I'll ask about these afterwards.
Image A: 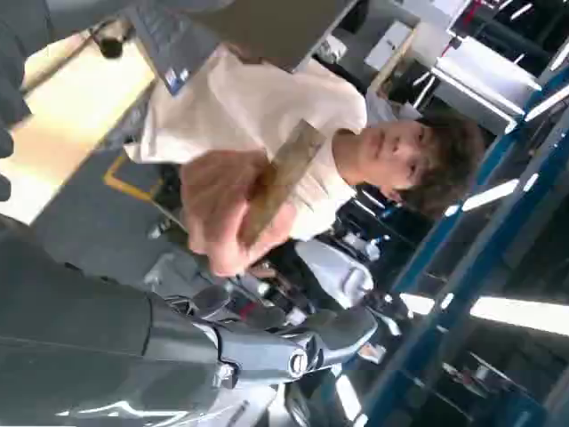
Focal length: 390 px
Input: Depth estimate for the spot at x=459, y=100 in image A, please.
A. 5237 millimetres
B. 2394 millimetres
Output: A
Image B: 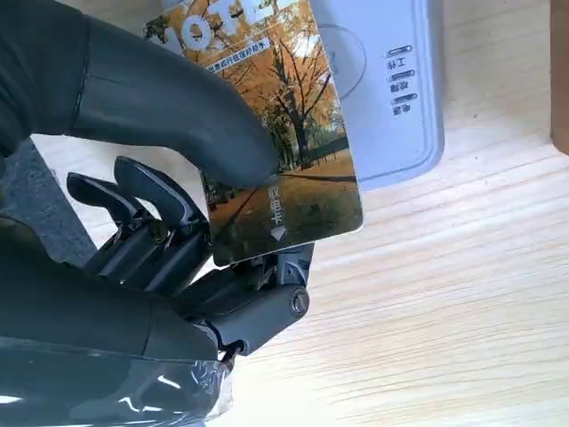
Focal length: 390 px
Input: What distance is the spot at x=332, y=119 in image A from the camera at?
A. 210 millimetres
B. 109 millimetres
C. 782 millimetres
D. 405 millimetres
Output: C
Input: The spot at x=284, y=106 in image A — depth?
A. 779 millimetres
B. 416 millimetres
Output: A
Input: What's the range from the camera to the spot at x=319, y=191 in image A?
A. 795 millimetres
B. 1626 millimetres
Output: A
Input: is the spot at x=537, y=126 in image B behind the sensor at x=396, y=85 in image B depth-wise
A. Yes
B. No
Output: A
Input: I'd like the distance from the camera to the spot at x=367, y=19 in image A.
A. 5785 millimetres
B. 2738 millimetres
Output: B
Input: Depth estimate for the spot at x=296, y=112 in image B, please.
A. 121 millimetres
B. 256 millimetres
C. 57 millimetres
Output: A
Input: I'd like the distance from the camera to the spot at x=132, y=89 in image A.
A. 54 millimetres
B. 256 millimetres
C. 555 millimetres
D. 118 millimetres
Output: C
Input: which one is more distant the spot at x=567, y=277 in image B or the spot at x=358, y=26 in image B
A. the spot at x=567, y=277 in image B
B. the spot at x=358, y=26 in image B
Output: A
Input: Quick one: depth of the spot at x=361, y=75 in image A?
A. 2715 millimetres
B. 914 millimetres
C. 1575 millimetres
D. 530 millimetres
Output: A
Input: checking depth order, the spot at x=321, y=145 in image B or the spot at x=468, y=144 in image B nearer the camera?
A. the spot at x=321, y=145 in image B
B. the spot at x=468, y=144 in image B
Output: A
